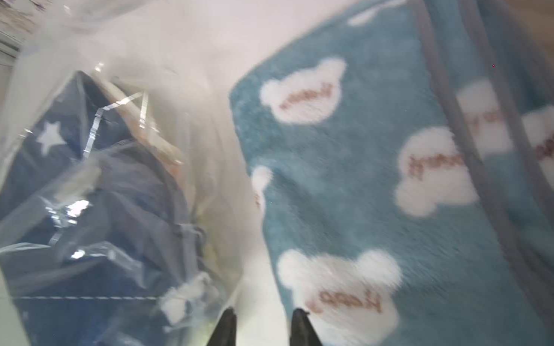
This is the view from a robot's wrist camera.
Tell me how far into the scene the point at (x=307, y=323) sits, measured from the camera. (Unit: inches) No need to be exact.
3 in
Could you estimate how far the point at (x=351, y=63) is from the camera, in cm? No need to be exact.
20 cm
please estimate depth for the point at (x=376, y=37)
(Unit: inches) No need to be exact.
8 in
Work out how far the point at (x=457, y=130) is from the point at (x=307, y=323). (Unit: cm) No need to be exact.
15 cm
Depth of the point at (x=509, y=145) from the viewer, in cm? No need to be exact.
18 cm
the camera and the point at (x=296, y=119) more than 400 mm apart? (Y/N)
N
